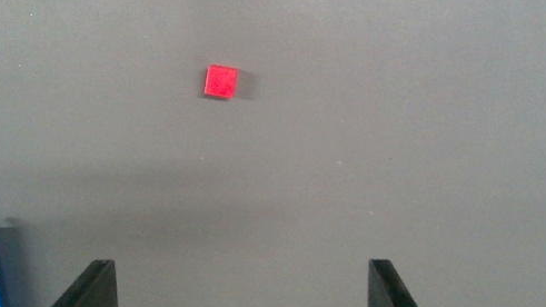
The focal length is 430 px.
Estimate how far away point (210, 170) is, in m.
0.599
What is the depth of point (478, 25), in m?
0.560
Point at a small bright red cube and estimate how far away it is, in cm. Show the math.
Pixel: (220, 82)
Opposite edges: (218, 96), (223, 67)
Size in pixels = √((223 - 218)² + (96 - 67)²) = 29 px
True size ≈ 3.8 cm
Distance from the camera = focal length × true size / size in pixels = 430 × 3.8 / 29 = 56.3 cm
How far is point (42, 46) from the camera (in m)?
0.570
